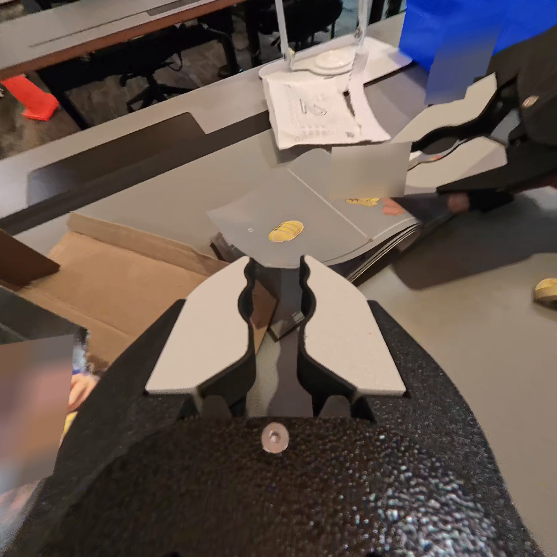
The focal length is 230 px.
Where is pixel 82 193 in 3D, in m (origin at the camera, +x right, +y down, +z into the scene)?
(-0.260, -0.113, 0.309)

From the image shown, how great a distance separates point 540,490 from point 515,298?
12.6cm

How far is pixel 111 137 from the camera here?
1.203ft

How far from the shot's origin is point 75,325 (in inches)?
5.15

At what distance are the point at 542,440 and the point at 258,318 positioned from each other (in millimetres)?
202

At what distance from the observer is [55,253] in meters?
0.255

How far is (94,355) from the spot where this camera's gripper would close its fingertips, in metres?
0.182

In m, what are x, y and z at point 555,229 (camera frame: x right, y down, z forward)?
(0.254, -0.045, 0.214)

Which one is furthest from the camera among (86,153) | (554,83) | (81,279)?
(86,153)

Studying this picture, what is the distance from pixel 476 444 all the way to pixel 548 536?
164mm

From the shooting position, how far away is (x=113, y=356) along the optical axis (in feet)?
0.646

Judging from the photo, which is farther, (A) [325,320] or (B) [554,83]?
(B) [554,83]

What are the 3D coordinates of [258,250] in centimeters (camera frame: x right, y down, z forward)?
(-1.6, -2.2, 18.3)

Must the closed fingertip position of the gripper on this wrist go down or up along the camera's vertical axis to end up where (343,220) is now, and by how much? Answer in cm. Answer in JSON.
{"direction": "up", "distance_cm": 3.8}

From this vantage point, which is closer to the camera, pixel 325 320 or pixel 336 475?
pixel 336 475

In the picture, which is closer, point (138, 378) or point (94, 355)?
point (138, 378)

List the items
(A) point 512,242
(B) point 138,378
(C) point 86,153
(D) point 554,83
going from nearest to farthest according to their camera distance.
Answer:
(B) point 138,378 → (D) point 554,83 → (A) point 512,242 → (C) point 86,153

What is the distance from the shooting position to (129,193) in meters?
0.299

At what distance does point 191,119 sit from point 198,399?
0.433 m

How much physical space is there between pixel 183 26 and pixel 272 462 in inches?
69.81

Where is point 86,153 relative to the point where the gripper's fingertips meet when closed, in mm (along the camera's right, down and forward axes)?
(-288, -178, 210)

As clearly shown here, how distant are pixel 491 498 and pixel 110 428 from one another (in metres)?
0.080

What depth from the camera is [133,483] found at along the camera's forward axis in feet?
0.140

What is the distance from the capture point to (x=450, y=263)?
0.209 metres

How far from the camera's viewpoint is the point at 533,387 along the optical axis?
0.523ft

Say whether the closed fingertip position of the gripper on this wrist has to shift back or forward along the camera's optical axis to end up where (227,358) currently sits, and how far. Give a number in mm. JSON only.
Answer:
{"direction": "back", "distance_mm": 73}

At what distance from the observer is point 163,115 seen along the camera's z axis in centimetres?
38.3
